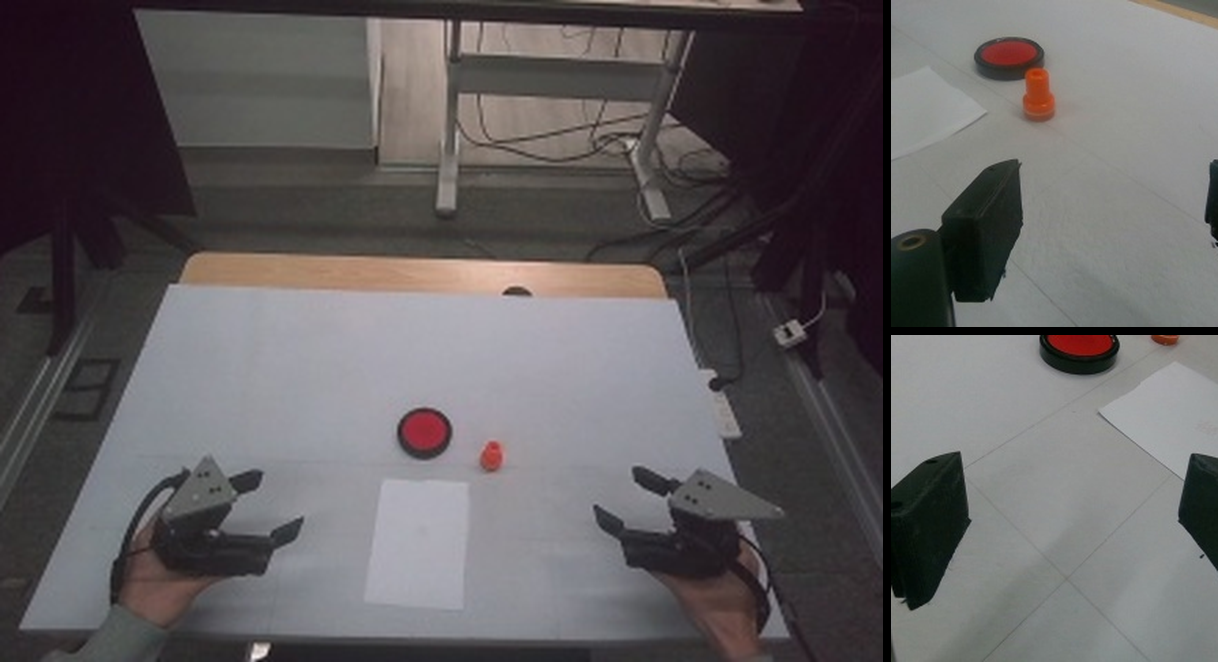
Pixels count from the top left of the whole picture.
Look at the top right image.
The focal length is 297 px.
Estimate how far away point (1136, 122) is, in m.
0.25
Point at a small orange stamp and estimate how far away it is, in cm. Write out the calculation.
Position in the image: (1040, 95)
Endpoints: (1039, 68), (1039, 122)
Size in pixels = 122 - 68 = 54 px
Actual size ≈ 4.2 cm
Depth = focal length × actual size / size in pixels = 297 × 4.2 / 54 = 23.1 cm
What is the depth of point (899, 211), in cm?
17.8
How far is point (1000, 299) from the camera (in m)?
0.14
